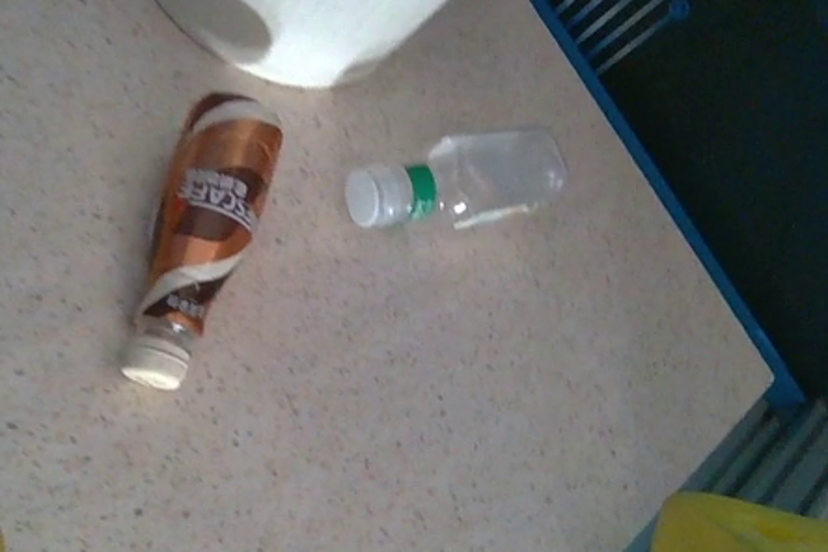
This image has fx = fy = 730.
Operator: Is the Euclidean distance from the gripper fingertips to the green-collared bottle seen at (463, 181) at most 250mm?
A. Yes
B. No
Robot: B
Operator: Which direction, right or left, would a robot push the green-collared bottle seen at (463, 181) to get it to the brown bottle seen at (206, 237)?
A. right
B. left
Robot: B
